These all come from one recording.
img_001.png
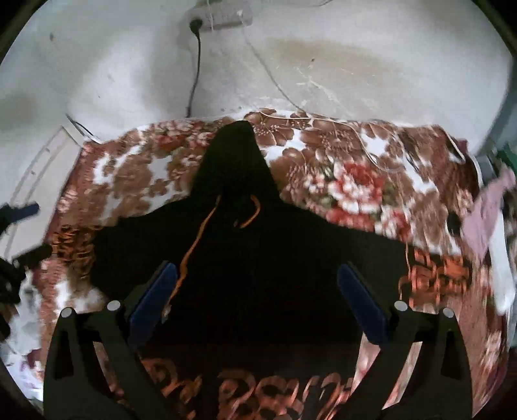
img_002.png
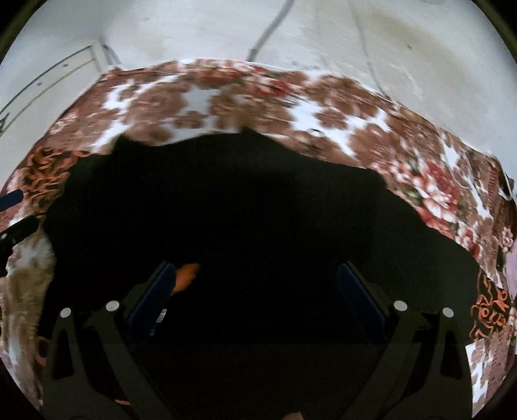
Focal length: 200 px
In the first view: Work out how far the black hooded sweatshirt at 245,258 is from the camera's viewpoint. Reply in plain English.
About 43.9 cm.
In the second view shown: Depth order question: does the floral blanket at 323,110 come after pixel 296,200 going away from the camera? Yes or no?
Yes
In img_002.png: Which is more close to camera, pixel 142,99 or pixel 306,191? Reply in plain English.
Pixel 306,191, by the look of it.
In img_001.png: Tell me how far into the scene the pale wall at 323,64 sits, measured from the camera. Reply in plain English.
It's 46.3 cm away.
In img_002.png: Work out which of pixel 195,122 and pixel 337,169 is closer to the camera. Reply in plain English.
Pixel 337,169 is closer.
